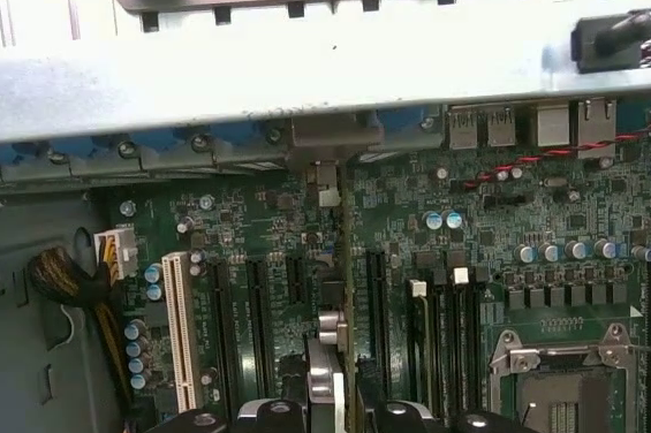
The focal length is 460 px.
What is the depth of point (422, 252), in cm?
23.0
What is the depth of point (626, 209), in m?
0.23
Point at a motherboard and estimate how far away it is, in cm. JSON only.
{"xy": [487, 281], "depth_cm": 21.5}
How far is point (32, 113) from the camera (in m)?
0.08
